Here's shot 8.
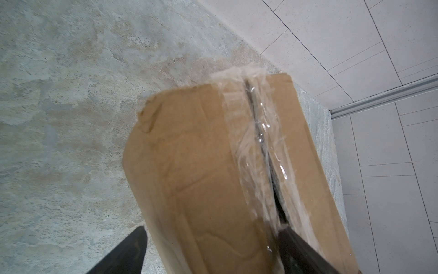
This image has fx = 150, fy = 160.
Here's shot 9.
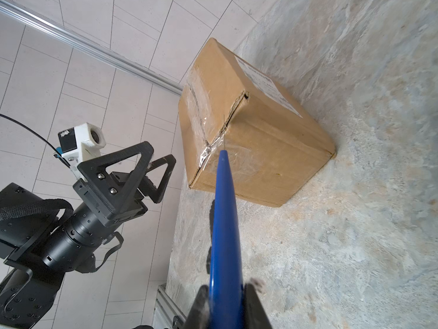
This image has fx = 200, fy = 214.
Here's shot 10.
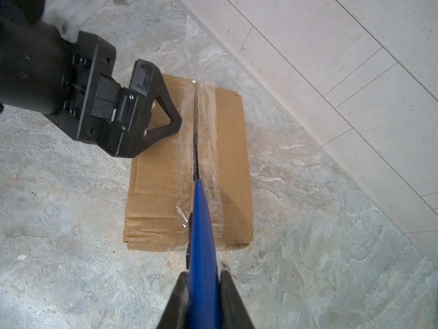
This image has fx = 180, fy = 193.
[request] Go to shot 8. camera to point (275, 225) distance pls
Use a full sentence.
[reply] The distance from the camera to point (275, 225) is 8.5 cm.
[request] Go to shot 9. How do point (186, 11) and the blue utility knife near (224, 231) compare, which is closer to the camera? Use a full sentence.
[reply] Depth-wise, of point (186, 11) and the blue utility knife near (224, 231), the nearer is the blue utility knife near (224, 231).
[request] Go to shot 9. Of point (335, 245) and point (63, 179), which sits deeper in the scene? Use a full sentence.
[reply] Checking point (335, 245) against point (63, 179), the farther from the camera turns out to be point (63, 179).
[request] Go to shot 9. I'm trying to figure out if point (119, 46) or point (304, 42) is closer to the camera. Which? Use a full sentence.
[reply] Point (119, 46) and point (304, 42) differ in depth, and the closer of them is point (304, 42).
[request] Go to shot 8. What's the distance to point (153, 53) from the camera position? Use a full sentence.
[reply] The distance from the camera to point (153, 53) is 24.1 cm.
